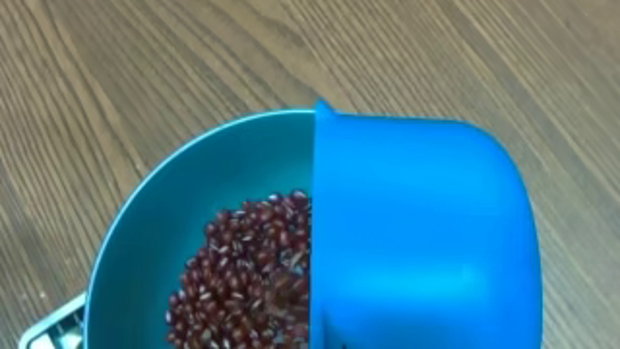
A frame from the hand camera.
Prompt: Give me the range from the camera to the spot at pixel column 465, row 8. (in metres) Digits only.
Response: 0.382

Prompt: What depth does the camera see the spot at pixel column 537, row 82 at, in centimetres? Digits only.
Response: 36.7

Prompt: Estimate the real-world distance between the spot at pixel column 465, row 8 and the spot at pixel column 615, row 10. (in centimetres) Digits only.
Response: 9.1

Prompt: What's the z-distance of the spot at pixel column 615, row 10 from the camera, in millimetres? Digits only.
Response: 375

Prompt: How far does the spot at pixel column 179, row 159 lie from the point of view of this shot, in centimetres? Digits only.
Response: 26.4

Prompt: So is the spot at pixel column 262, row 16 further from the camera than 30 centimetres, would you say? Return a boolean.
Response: true

